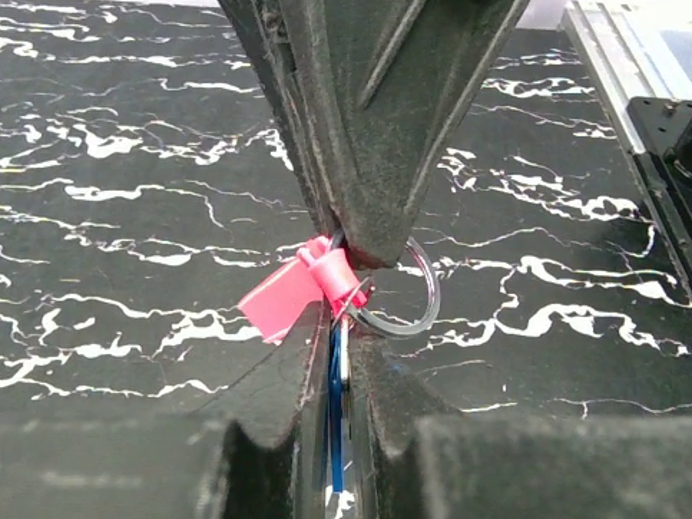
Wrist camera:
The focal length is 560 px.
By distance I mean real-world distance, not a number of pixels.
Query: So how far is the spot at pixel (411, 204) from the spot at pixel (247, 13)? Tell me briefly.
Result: roughly 5.9 centimeters
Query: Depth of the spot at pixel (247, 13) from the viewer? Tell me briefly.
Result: The depth is 13.1 centimeters.
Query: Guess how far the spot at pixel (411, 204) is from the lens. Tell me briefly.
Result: The depth is 13.0 centimeters.
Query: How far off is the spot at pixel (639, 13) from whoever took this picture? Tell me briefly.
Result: Roughly 62.7 centimeters.
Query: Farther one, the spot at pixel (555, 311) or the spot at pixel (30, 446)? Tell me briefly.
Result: The spot at pixel (555, 311) sits farther back.
